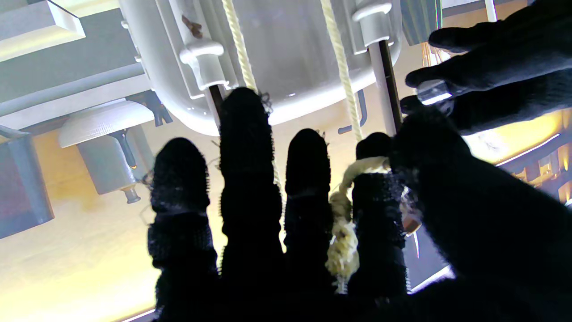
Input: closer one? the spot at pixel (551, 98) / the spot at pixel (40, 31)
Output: the spot at pixel (551, 98)
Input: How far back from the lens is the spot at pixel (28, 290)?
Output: Roughly 15.8 inches from the viewpoint.
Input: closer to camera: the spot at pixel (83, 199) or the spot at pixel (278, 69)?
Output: The spot at pixel (278, 69) is nearer.
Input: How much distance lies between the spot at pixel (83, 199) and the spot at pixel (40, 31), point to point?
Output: Best guess: 10.8 inches.
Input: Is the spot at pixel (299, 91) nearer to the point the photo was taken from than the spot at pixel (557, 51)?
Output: No
